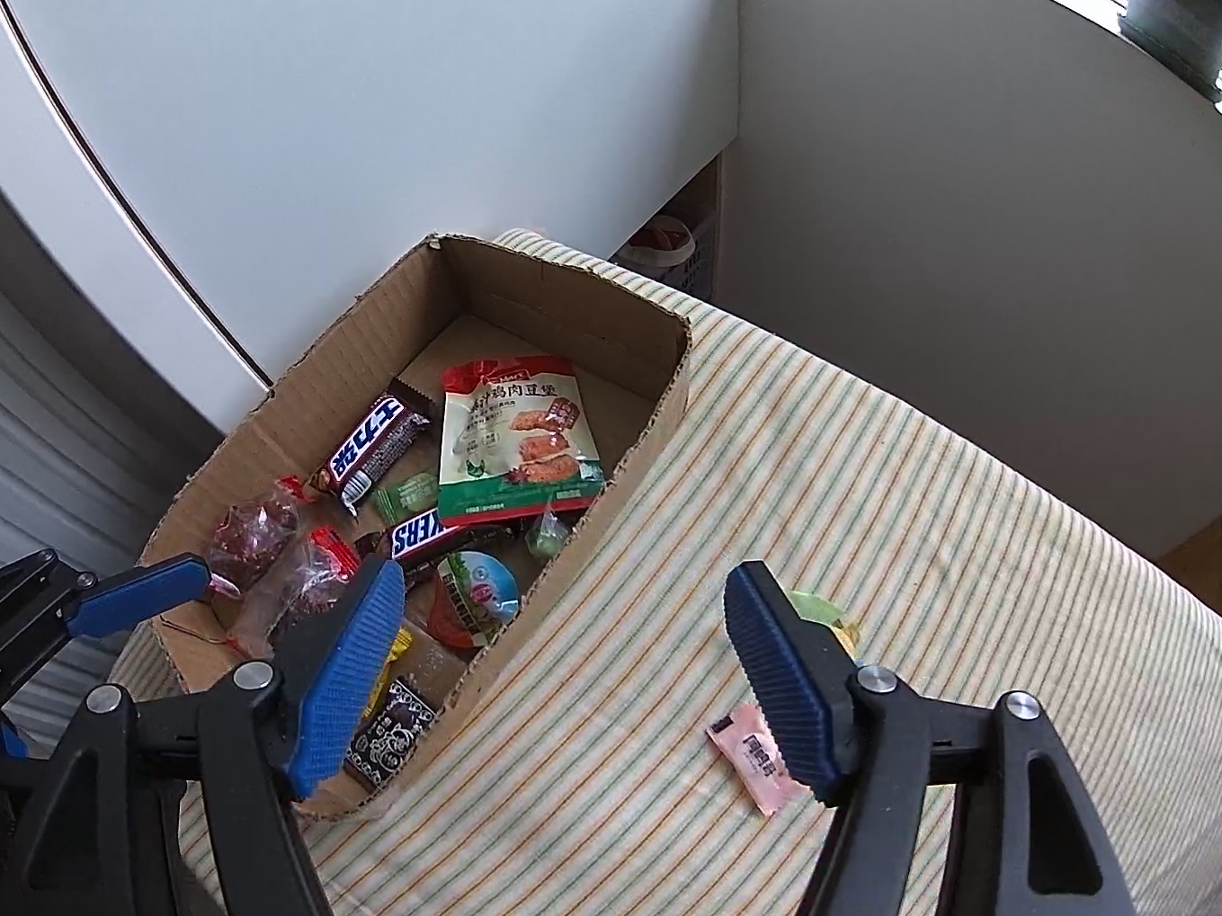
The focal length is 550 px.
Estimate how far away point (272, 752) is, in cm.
6.1
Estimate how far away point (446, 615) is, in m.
0.228
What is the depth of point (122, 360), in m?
0.313
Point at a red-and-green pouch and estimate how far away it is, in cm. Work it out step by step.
Pixel: (514, 434)
Edges: (443, 446), (589, 425)
Span in pixels = √((589 - 443)² + (446 - 425)²) = 148 px
True span ≈ 7.5 cm
Depth = focal length × true span / span in pixels = 550 × 7.5 / 148 = 27.9 cm
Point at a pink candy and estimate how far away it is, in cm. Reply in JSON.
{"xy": [752, 758], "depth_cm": 18.7}
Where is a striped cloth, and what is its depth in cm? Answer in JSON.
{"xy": [870, 484], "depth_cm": 24.3}
